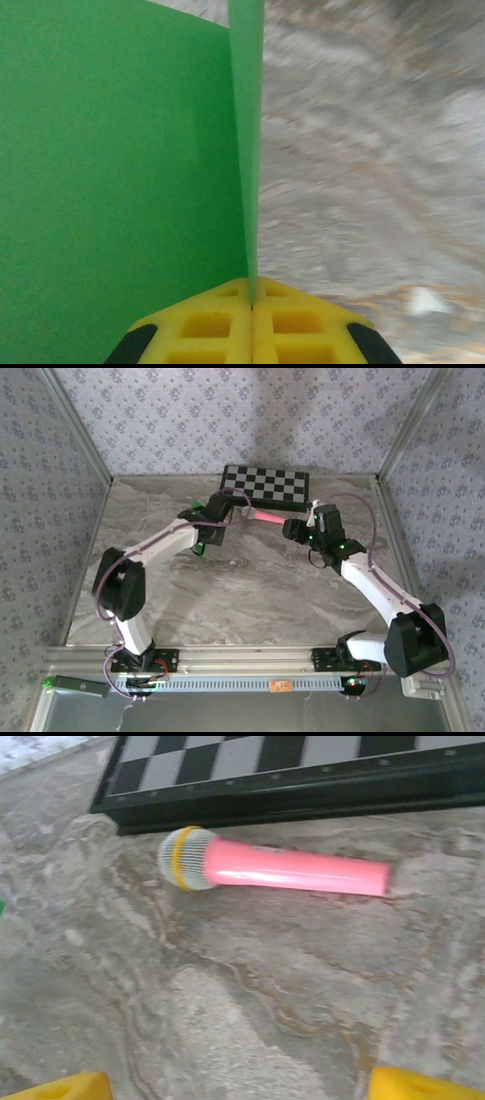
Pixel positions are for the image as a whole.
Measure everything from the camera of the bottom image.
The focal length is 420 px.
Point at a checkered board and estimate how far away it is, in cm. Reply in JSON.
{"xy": [320, 739], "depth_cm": 30.9}
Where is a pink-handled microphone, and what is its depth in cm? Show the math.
Pixel: (278, 868)
Endpoints: (157, 857), (385, 864)
Apparent size = √((385 - 157)² + (864 - 857)²) = 228 px
Real size ≈ 17.1 cm
Distance from the camera = focal length × real size / apparent size = 420 × 17.1 / 228 = 31.5 cm
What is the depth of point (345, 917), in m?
0.29
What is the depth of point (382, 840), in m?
0.30
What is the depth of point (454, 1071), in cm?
23.0
